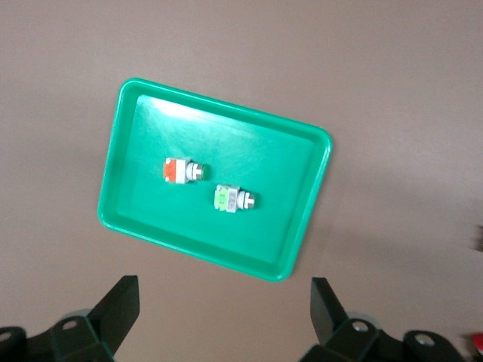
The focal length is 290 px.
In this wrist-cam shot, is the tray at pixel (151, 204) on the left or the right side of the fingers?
Left
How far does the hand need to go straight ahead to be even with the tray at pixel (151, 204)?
Roughly 33.8 cm
